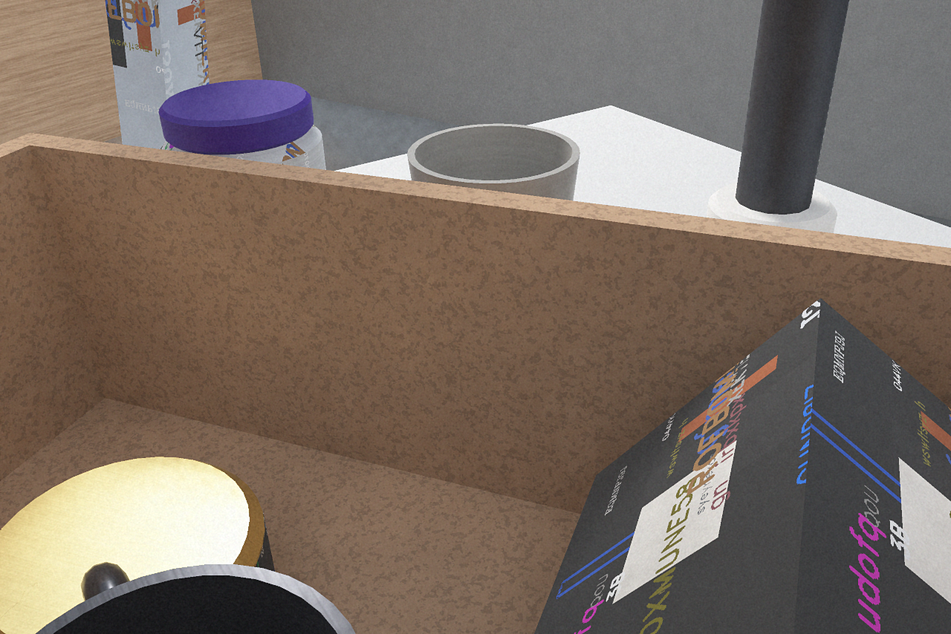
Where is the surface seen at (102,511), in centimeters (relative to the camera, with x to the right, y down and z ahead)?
(-11.7, 6.1, 27.0)

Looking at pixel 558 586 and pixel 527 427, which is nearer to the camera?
pixel 558 586

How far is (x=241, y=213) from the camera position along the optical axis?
0.30 meters

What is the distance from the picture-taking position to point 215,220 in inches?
12.12

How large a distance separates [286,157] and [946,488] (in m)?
0.28

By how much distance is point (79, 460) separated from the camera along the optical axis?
13.62 inches

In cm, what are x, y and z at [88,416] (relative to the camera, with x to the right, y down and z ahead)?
(-16.7, 4.3, 37.2)

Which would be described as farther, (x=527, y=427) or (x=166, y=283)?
(x=166, y=283)

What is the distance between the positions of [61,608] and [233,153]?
7.83 inches

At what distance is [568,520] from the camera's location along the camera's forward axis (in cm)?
31.1

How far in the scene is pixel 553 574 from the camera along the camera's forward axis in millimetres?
289

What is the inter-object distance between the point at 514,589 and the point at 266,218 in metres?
0.15

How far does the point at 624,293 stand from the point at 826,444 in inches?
3.96

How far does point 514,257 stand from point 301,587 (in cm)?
13.1

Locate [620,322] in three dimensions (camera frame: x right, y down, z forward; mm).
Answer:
(45, 2, 268)

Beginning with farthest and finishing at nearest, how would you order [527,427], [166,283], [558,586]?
[166,283]
[527,427]
[558,586]

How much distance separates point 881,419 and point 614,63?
3.03m

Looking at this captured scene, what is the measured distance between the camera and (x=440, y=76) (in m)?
3.50

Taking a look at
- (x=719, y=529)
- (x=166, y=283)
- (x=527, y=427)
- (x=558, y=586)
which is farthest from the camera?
(x=166, y=283)

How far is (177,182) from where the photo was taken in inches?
12.04

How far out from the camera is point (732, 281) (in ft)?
0.81

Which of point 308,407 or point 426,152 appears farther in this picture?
point 426,152

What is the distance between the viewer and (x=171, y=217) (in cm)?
31.5
